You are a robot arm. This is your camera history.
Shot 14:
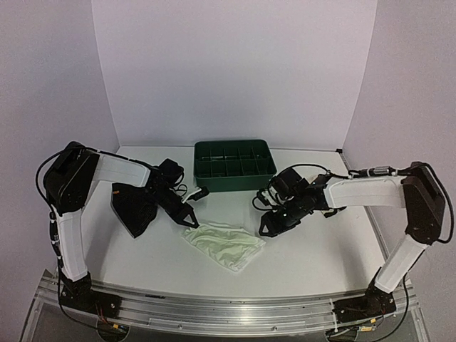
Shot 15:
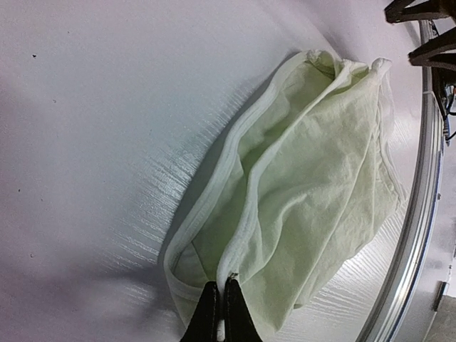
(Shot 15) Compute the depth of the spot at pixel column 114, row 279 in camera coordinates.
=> ~93 mm
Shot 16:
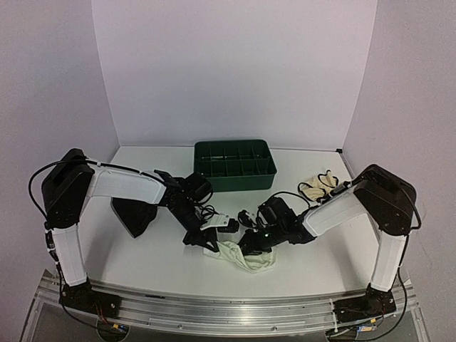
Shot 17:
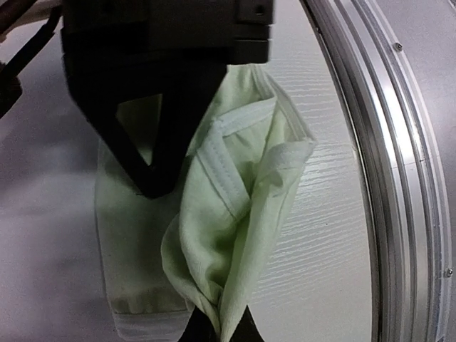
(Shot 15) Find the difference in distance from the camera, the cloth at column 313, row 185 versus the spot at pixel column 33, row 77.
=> ~45 mm
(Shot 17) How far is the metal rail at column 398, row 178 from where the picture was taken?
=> ~164 mm
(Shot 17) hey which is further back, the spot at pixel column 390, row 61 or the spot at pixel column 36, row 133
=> the spot at pixel column 390, row 61
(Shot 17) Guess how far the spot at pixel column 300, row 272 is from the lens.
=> ~148 mm
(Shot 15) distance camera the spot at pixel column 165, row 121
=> ~106 mm
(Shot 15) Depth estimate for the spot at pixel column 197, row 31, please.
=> ~114 mm
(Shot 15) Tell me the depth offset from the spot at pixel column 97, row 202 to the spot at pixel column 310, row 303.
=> ~59 mm
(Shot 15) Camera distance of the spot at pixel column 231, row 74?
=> ~123 mm
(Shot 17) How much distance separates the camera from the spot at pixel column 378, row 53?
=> ~187 mm
